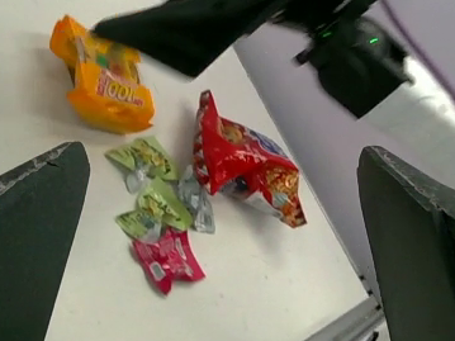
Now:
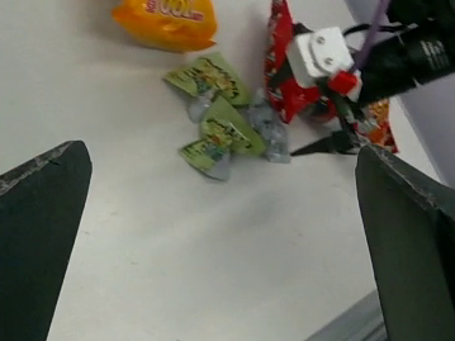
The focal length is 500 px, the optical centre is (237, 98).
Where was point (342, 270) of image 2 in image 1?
[261, 331]
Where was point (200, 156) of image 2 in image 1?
[135, 224]
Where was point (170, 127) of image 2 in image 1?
[109, 197]
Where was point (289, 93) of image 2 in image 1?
[214, 168]
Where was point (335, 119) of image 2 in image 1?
[254, 198]
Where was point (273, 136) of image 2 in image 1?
[200, 207]
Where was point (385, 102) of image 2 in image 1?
[295, 180]
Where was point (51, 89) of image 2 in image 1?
[8, 156]
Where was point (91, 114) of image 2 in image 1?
hidden
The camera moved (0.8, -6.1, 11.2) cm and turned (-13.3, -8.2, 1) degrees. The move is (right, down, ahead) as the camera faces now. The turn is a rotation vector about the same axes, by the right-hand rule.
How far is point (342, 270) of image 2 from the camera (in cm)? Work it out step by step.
Match in image 1: (261, 331)
Lens distortion: small
Without the rotation = (261, 331) rotated by (13.3, 8.2, -1) degrees = (332, 203)
Shift in y = 203 − 270 = -67 px
Pixels from centre = 203 − 98 = 105 px
Depth = (focal length × move down − pixels from centre × move ahead) / shift = (500 × (-6.1) − 105 × 11.2) / (-67) = (-3050 − 1176) / (-67) = -4226 / (-67) = 63.1 cm
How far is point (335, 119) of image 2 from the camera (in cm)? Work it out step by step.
Match in image 1: (254, 198)
Lens distortion: small
Without the rotation = (254, 198) rotated by (13.3, 8.2, -1) degrees = (327, 80)
Shift in y = 80 − 119 = -39 px
Pixels from centre = 80 − 98 = -18 px
Depth = (focal length × move down − pixels from centre × move ahead) / shift = (500 × (-6.1) − (-18) × 11.2) / (-39) = (-3050 − (-201.6)) / (-39) = -2848.4 / (-39) = 73.0 cm
